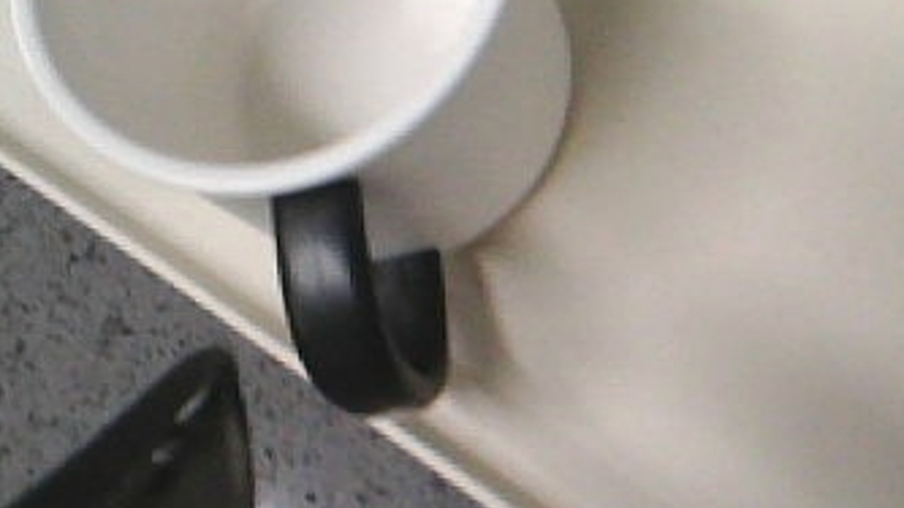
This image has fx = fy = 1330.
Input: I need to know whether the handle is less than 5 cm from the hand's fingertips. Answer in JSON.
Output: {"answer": false}
